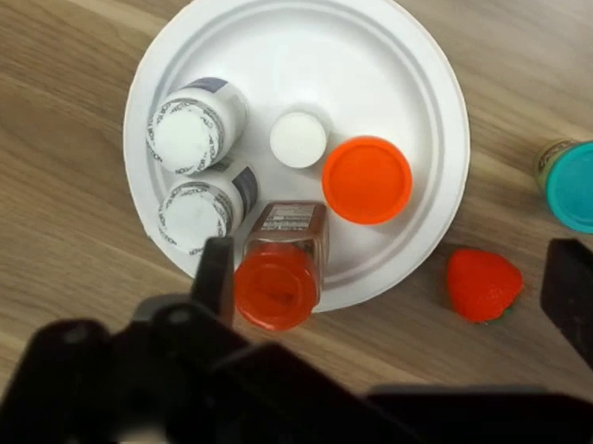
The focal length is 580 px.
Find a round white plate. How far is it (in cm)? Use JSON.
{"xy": [319, 48], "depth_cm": 36.3}
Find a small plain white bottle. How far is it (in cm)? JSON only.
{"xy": [298, 140], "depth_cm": 32.4}
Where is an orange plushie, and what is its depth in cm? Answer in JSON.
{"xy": [484, 284], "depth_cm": 34.7}
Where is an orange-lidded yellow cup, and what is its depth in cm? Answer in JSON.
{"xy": [365, 180], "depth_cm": 32.8}
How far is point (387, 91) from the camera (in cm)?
36.4
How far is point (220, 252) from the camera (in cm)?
14.3
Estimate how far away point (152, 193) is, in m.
0.385
